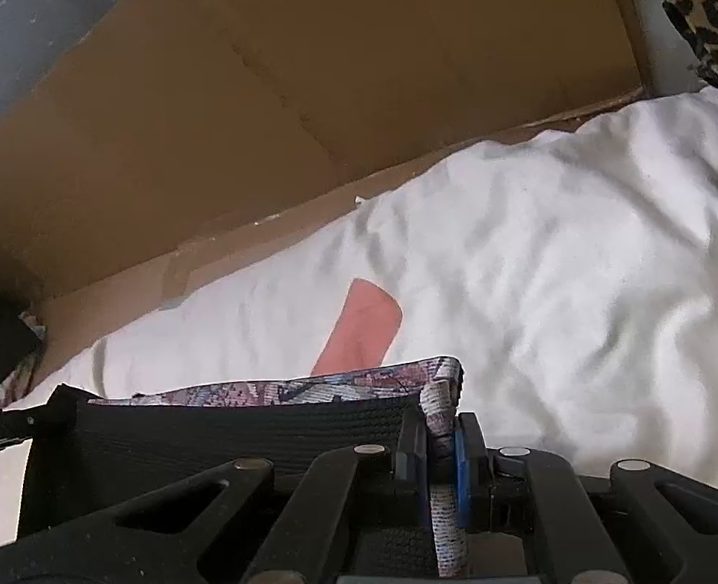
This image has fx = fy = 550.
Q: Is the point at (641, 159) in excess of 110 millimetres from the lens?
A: yes
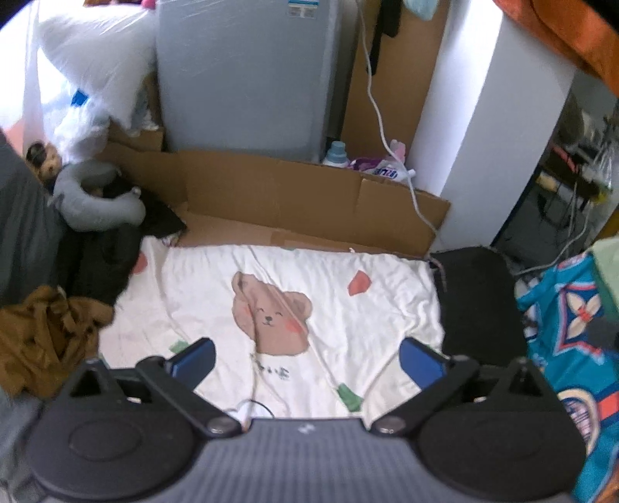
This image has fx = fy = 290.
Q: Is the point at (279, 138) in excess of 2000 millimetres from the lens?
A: no
